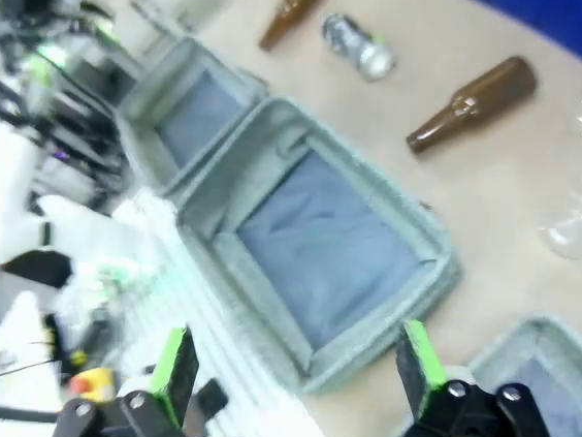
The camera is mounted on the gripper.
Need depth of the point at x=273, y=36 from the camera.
62.2 centimetres
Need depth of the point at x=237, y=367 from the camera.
61.7 centimetres
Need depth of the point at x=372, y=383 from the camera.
37.9 centimetres
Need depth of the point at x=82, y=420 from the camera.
7.7 centimetres
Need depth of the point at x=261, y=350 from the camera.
37.7 centimetres
